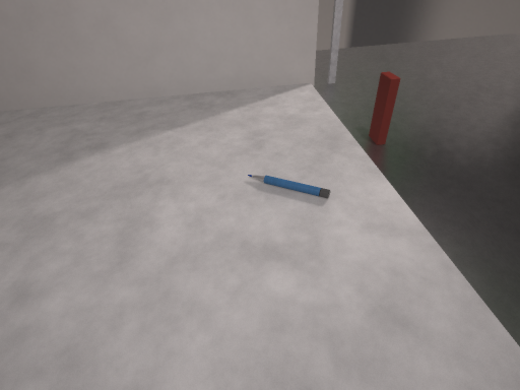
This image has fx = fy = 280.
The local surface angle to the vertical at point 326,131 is 90°.
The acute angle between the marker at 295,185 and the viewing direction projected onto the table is 61°.
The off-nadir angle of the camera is 52°.
